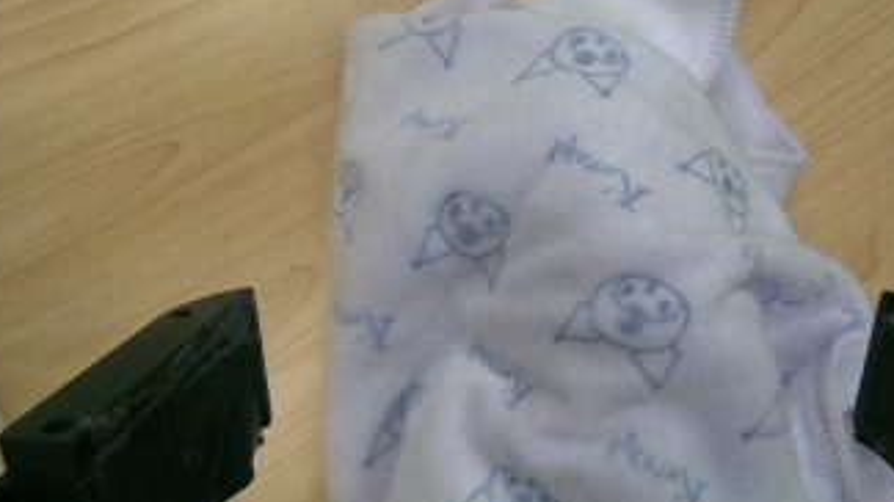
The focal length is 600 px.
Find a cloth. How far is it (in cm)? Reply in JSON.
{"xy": [578, 329], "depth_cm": 13.5}
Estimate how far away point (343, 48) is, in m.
0.217
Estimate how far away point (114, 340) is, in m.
0.185
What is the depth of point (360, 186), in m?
0.171
